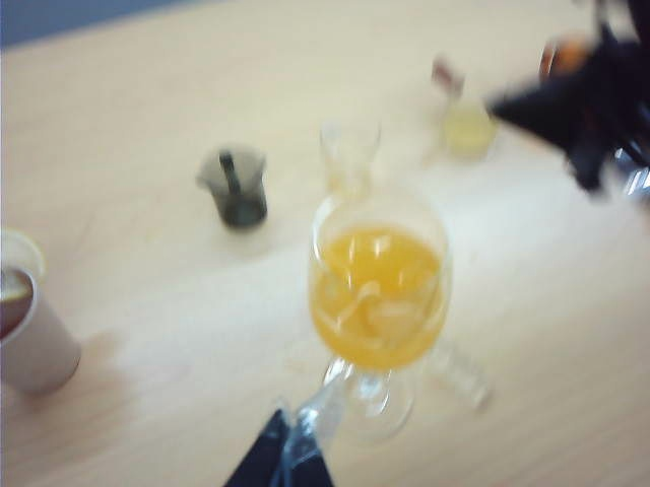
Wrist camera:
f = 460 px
the spot at column 372, row 214 range from camera - 0.485 meters
the spot at column 350, row 33 depth estimate - 0.676 meters
the spot at column 483, row 35 depth estimate - 0.662 meters
